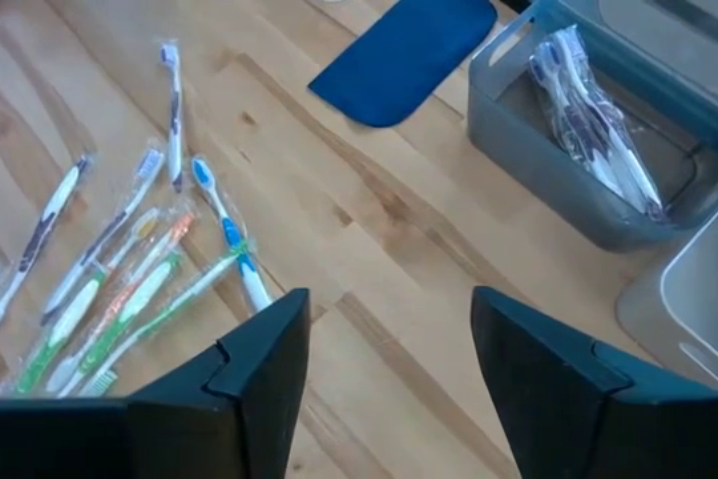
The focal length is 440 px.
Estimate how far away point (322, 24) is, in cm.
45.8
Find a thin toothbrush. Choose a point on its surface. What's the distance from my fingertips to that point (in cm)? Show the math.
Where the fingertips would meet: at (401, 309), depth ≈ 10.9 cm
Thin toothbrush: at (150, 165), depth ≈ 41.7 cm
Ahead = object depth - fingertip depth = 41.7 - 10.9 = 30.8 cm
Right of the fingertips ≈ -21.1 cm
Down from the fingertips ≈ -8.6 cm
Total distance = sqrt(ahead^2 + right^2 + down^2) = sqrt(30.8^2 + (-21.1)^2 + (-8.6)^2) = 38.3 cm
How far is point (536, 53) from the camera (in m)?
0.389
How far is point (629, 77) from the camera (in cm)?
38.0
